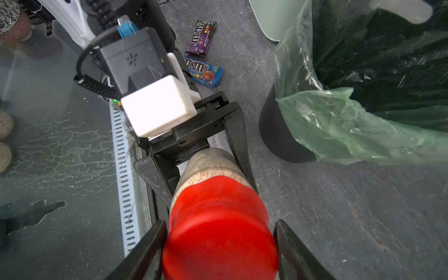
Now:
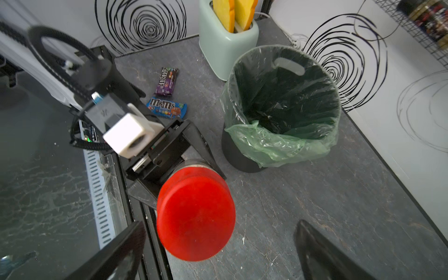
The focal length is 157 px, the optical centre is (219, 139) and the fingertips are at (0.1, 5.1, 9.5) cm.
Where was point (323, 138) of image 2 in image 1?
out of view
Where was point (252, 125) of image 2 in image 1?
[342, 94]
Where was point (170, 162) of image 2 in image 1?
[193, 143]
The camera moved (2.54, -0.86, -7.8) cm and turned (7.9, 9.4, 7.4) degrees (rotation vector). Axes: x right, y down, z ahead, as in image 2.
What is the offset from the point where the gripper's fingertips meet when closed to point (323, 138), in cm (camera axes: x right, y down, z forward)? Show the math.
Match in image 1: out of view, so can't triangulate
Depth: about 24.5 cm
Right of the camera = (x - centre x) * depth / focal length = (323 - 219) * 24.5 / 157 = 16.2 cm
Down from the camera = (y - centre y) * depth / focal length = (138 - 139) * 24.5 / 157 = -0.2 cm
Offset = (right, down, depth) - fingertips = (16.2, -0.2, 24.5) - (0.1, 5.1, 9.5) = (16.1, -5.3, 15.0) cm
Would closing now pinch that exact spot? no
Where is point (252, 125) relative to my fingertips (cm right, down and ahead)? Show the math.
Match in image 1: (342, 94)
Lens distortion: small
Without the rotation = (342, 94) rotated by (-7.9, -9.4, -7.4) degrees = (297, 108)
Disparity in x = 297 - 252 = 45 px
Pixels from centre = 297 - 219 = 78 px
Depth = (focal length * move right - pixels from centre * move ahead) / disparity = (157 * 2.54 - 78 * (-7.8)) / 45 = (398.78 - (-608.4)) / 45 = 1007.18 / 45 = 22.4 cm
Right of the camera: about 4.7 cm
Down from the camera: about -1.8 cm
Offset = (right, down, depth) - fingertips = (4.7, -1.8, 22.4) - (0.1, 5.1, 9.5) = (4.6, -6.9, 12.9) cm
Would closing now pinch that exact spot? no
